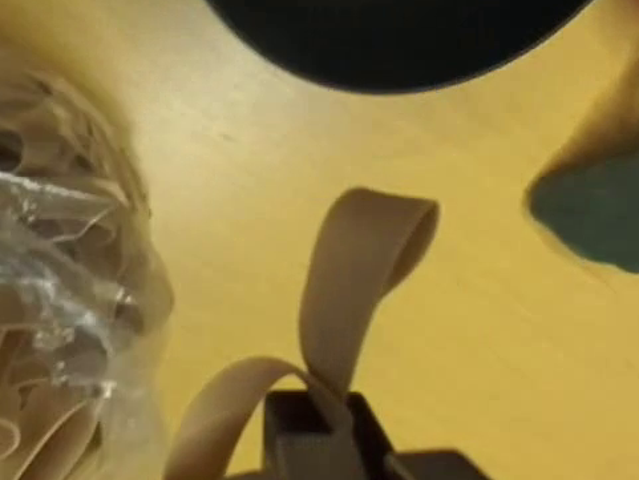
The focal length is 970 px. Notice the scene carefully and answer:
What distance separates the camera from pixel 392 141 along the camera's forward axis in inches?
17.87

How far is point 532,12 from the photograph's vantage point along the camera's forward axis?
40.4 centimetres

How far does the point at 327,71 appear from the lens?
0.370m

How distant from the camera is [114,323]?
24.6 cm

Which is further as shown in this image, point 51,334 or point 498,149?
point 498,149

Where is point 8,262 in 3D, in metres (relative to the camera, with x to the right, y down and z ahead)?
(-0.076, 0.005, 0.232)

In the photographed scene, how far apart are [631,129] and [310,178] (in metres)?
0.147

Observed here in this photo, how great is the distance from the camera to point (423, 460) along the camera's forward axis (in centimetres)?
13.4

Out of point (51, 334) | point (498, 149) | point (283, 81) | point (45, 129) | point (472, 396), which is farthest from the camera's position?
point (472, 396)

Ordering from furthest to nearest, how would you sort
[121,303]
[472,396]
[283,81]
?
[472,396] > [283,81] > [121,303]

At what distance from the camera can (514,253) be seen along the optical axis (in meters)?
0.500

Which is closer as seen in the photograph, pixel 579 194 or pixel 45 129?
pixel 45 129

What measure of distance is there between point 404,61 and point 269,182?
3.43 inches

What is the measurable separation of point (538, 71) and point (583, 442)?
0.231m

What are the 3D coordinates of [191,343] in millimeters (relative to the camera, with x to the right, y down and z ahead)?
(-64, 52, 485)

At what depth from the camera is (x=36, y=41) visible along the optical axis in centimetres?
39.1

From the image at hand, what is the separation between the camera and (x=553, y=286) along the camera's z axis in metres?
0.516

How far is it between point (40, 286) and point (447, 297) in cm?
30.4

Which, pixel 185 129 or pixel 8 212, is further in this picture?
pixel 185 129

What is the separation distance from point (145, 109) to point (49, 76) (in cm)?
6.1

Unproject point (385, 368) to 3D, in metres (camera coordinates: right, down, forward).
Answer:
(0.034, 0.068, 0.520)

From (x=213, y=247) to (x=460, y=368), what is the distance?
0.155 meters

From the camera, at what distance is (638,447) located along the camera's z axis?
590 mm
